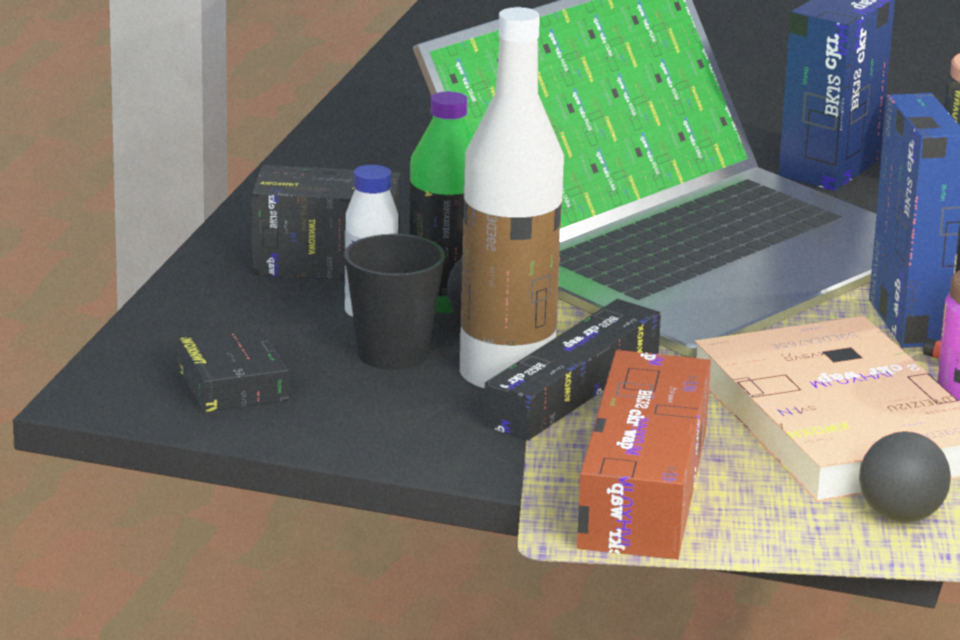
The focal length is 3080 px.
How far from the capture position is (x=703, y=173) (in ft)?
9.13

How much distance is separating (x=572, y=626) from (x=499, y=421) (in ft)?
3.28

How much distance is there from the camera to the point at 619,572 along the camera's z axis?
3.43 m

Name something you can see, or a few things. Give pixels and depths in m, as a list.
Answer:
- laptop (663,174): 2.753 m
- cup (393,297): 2.421 m

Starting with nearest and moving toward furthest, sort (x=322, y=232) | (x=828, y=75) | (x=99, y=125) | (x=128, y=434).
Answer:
(x=128, y=434)
(x=322, y=232)
(x=828, y=75)
(x=99, y=125)

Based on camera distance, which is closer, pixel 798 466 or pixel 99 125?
pixel 798 466

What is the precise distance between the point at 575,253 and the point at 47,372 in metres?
1.36

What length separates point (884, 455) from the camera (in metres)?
2.23

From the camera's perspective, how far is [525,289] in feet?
7.85

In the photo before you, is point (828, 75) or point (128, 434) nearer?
point (128, 434)

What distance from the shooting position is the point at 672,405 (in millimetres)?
2278

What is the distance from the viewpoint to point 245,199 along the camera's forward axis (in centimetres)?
275.8

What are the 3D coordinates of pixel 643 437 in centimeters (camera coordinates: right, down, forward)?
(11.8, 8.5, 223.1)

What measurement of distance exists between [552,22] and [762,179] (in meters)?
0.25

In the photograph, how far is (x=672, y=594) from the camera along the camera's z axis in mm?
3393

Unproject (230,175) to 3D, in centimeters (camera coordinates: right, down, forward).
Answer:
(-35.8, -20.7, 441.9)

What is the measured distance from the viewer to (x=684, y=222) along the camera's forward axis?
2704 mm

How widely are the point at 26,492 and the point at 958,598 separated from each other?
1070mm
